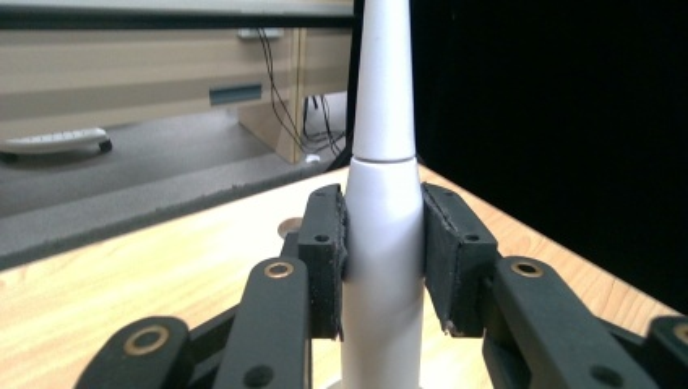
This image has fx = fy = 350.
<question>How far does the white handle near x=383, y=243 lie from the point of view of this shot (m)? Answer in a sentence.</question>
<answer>The z-distance from the camera to the white handle near x=383, y=243 is 0.089 m.</answer>
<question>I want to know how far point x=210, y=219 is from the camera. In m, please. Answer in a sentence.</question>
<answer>In camera coordinates, point x=210, y=219 has a depth of 0.390 m.</answer>
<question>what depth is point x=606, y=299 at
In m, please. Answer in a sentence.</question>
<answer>Point x=606, y=299 sits 0.355 m from the camera.</answer>
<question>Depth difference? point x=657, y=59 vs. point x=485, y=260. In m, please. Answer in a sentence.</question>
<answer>Relative to the camera, point x=657, y=59 is deeper than point x=485, y=260 by 0.459 m.</answer>
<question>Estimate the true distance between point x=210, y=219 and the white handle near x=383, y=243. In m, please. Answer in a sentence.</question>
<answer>From point x=210, y=219 to the white handle near x=383, y=243 it is 0.340 m.</answer>
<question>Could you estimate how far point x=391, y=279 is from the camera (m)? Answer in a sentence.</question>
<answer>The camera sees point x=391, y=279 at a depth of 0.090 m.</answer>
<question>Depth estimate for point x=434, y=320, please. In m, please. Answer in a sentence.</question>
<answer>The image puts point x=434, y=320 at a depth of 0.312 m.</answer>
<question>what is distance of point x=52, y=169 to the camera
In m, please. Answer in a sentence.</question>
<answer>Point x=52, y=169 sits 1.415 m from the camera.</answer>
